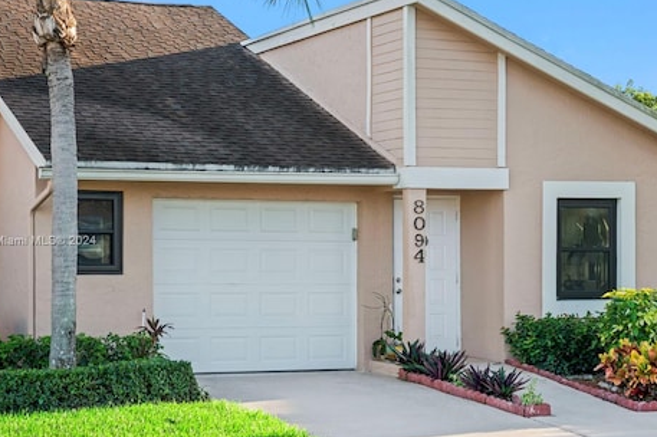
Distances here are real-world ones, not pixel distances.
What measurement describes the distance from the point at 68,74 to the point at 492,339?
6.79 meters

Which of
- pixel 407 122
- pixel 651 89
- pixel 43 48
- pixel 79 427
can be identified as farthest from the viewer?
pixel 651 89

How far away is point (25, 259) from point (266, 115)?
408 cm

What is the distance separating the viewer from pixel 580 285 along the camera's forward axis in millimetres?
15077

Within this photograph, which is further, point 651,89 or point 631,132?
point 651,89

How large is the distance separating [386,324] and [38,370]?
199 inches

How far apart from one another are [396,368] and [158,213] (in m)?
3.63

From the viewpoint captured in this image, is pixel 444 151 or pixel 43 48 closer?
pixel 43 48

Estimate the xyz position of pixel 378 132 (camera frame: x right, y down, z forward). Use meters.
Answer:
(0.69, -1.18, 14.81)

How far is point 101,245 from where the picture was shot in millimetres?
13647

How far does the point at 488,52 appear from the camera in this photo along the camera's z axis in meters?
14.6

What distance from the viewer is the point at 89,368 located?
11440mm

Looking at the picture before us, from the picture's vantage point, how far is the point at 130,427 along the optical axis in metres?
9.96

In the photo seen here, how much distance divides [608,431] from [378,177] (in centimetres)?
501

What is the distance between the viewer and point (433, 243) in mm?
15283

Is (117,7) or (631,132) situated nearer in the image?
(631,132)

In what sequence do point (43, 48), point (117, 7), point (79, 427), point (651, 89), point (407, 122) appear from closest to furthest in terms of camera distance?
1. point (79, 427)
2. point (43, 48)
3. point (407, 122)
4. point (117, 7)
5. point (651, 89)

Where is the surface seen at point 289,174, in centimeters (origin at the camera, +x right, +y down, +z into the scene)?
(-49, -56, 1373)

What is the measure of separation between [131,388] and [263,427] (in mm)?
2076

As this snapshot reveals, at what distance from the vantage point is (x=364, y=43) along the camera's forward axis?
1505 centimetres

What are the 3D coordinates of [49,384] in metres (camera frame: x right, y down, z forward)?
(-2.86, 1.71, 11.14)

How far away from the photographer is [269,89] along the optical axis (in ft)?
55.1

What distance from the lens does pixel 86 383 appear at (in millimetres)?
11289
